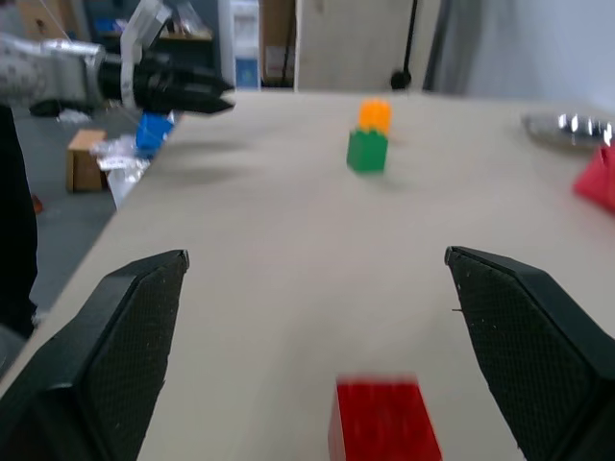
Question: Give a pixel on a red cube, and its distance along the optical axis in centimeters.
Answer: (384, 423), 12.9 cm

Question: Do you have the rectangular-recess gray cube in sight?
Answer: No.

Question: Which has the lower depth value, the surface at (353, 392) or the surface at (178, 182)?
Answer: surface at (353, 392)

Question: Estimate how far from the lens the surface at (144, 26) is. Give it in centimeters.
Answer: 38.5

